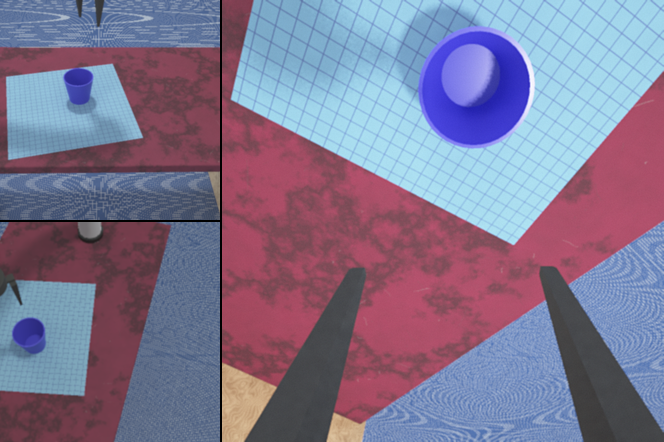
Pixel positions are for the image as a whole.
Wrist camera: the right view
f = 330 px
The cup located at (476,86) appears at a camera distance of 13.3 in.
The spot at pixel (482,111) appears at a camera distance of 13.2 in.
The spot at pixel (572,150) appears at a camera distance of 14.8 in.
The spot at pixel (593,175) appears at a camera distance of 15.4 in.
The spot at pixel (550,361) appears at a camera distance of 68.8 in.
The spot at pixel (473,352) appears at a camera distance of 67.7 in.
